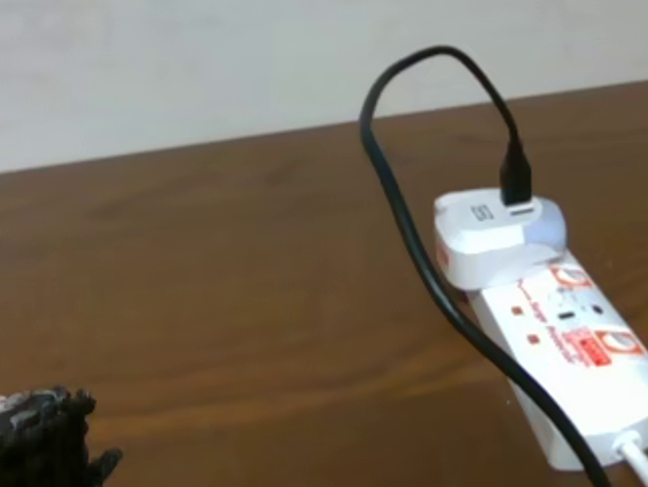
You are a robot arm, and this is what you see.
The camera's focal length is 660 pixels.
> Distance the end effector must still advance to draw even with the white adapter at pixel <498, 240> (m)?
0.23 m
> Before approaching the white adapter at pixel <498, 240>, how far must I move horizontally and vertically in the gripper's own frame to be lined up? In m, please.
right: 0.05 m / down: 0.08 m
